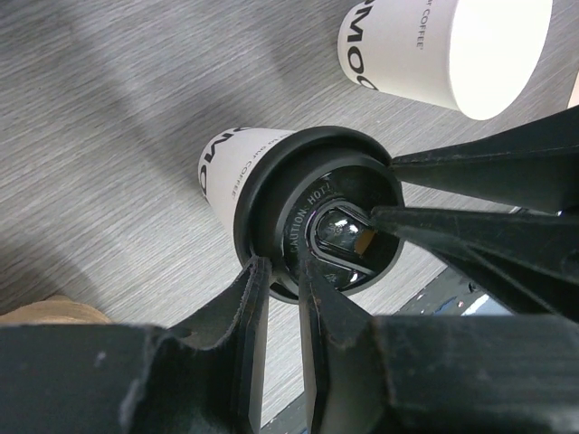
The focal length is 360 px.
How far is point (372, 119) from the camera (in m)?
0.31
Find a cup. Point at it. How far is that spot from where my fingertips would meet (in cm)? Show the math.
Where the fingertips would meet: at (282, 262), depth ≈ 14.9 cm
Cup: at (465, 56), depth ≈ 18.2 cm
Ahead = object depth - fingertip depth = 18.2 - 14.9 = 3.3 cm
Right of the fingertips ≈ 9.4 cm
Down from the fingertips ≈ -10.2 cm
Distance = sqrt(ahead^2 + right^2 + down^2) = sqrt(3.3^2 + 9.4^2 + (-10.2)^2) = 14.3 cm
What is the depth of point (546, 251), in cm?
10.5
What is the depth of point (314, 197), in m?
0.15
